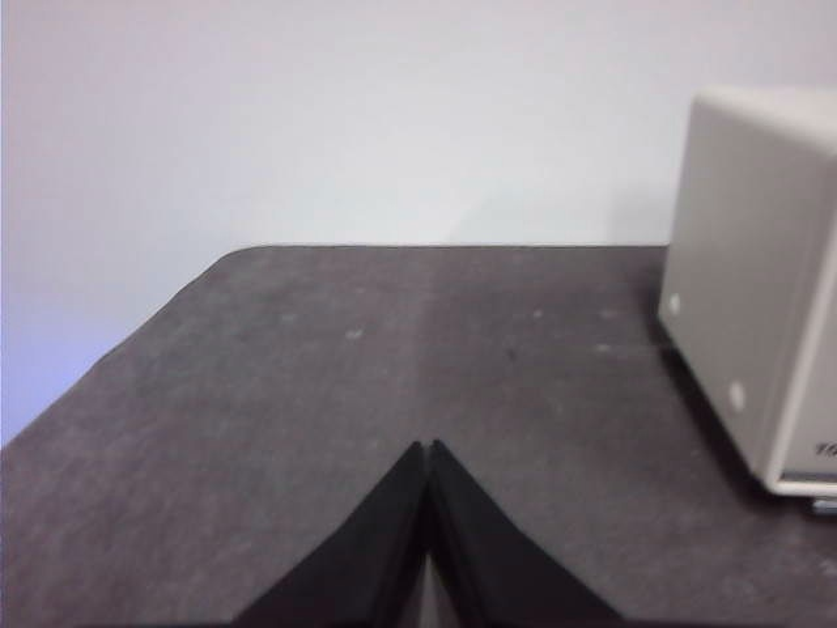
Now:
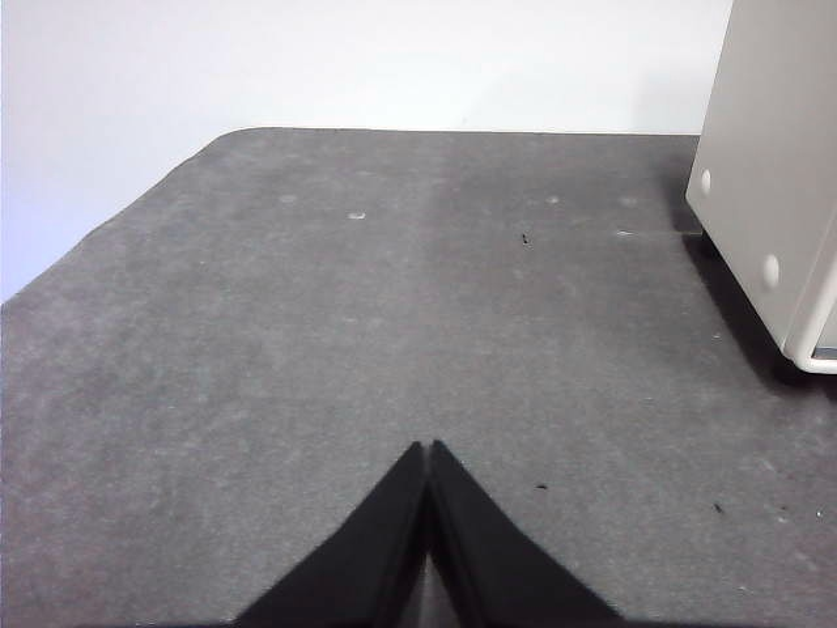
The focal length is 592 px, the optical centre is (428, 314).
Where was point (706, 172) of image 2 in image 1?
[676, 295]
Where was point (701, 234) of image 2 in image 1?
[675, 350]
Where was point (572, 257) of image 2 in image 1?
[556, 373]
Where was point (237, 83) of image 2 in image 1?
[242, 207]
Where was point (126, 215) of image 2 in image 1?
[135, 338]
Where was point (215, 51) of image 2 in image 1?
[222, 180]
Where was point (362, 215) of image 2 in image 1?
[359, 333]
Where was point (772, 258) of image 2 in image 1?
[737, 385]
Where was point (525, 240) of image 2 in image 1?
[512, 355]
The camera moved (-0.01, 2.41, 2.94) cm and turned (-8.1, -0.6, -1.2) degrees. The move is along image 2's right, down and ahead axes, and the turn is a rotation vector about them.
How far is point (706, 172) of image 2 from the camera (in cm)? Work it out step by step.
Match in image 1: (676, 295)
Lens distortion: small
With the camera's turn undone = (676, 295) rotated by (8.1, 0.6, 1.2) degrees = (688, 215)
Parallax in y = 215 - 172 = 43 px
Pixels from centre = 215 - 314 = -99 px
Depth = (focal length × move down - pixels from centre × move ahead) / parallax = (592 × 2.41 - (-99) × 2.94) / 43 = (1426.72 - (-291.06)) / 43 = 1717.78 / 43 = 39.9 cm
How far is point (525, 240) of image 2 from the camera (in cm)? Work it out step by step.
Match in image 1: (512, 355)
Lens distortion: small
With the camera's turn undone = (512, 355) rotated by (8.1, 0.6, 1.2) degrees = (518, 273)
Parallax in y = 273 - 240 = 33 px
Pixels from centre = 273 - 314 = -41 px
Depth = (focal length × move down - pixels from centre × move ahead) / parallax = (592 × 2.41 - (-41) × 2.94) / 33 = (1426.72 - (-120.54)) / 33 = 1547.26 / 33 = 46.9 cm
